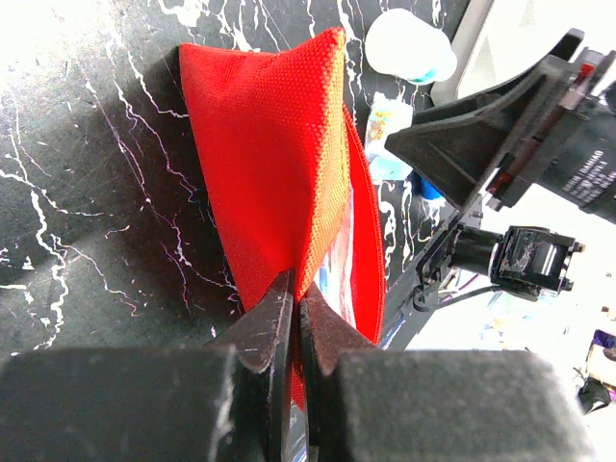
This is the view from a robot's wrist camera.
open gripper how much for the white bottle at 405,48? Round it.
2 inches
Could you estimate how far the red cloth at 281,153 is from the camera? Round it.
5 inches
